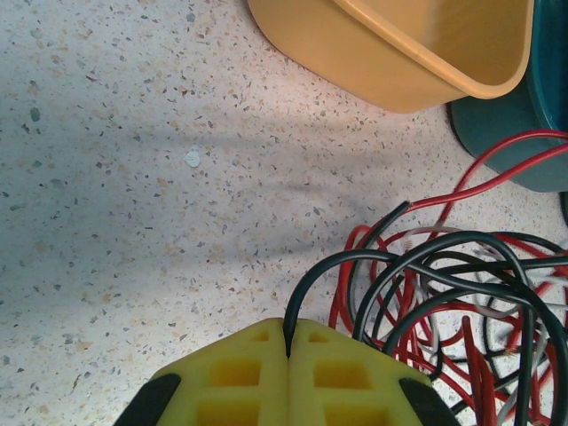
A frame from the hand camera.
Estimate the distance between the camera and pixel 302,255. A rough figure will do.
Answer:
19 cm.
Is pixel 405,145 more remote from the camera than pixel 203,160? (Y/N)
Answer:
Y.
Determine whether pixel 161,317 or pixel 367,408 is closer to the camera.
Answer:
Pixel 367,408.
